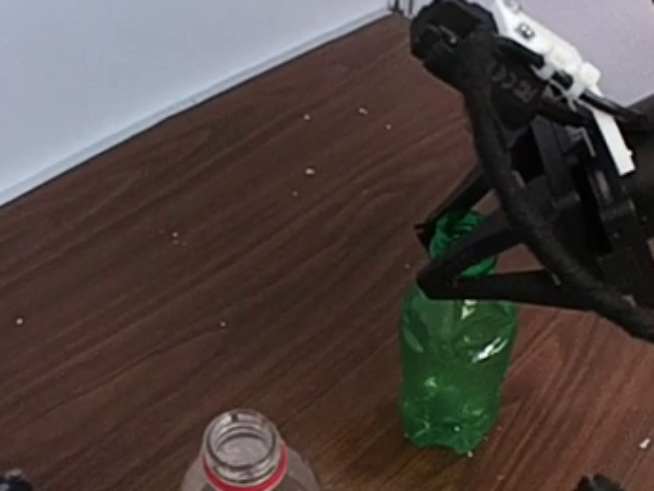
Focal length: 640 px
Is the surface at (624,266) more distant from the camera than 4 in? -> yes
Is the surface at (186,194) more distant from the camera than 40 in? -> no
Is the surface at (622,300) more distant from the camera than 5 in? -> yes
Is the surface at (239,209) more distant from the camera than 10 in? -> yes
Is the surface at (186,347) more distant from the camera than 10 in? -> yes
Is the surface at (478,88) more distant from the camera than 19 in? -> no
